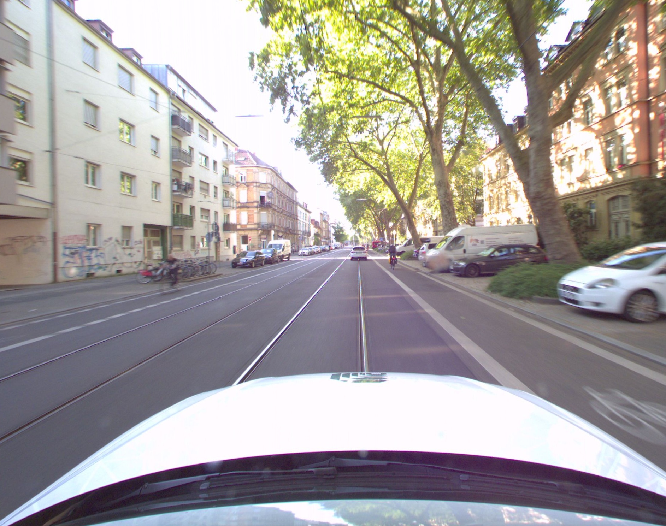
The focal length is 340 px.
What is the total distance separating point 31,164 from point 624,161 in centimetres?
3207

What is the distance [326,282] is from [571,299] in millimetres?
9275

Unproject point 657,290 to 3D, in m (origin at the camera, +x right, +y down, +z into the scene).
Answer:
(6.06, 0.50, 6.04)

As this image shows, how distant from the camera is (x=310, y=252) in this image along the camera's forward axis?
63418 millimetres

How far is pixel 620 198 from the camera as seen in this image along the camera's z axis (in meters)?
20.1

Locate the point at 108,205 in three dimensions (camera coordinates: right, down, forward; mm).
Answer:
(-13411, -3502, 21410)

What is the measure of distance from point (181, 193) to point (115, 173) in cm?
835

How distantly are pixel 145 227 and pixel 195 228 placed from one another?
7.37 m

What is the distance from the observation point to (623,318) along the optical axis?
6426 millimetres

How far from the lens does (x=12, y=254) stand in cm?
1783

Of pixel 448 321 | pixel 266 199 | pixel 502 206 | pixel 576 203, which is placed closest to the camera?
pixel 448 321

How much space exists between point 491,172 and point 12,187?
43.1 meters

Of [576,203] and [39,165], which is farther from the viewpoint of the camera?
[576,203]

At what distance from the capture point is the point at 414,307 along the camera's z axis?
26.9 ft

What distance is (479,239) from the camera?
58.3 ft

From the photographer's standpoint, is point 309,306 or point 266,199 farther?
point 266,199

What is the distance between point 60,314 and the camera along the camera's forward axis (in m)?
10.5

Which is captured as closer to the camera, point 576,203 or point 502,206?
point 576,203

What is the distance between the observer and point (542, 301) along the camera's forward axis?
27.1 ft

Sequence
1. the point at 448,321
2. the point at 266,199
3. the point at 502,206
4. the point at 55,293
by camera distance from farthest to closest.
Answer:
the point at 266,199, the point at 502,206, the point at 55,293, the point at 448,321

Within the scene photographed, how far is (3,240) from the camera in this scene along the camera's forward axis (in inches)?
701

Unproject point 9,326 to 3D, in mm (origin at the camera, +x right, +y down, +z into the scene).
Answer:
(-7657, 1467, 8794)

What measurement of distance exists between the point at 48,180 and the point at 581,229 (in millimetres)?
31770
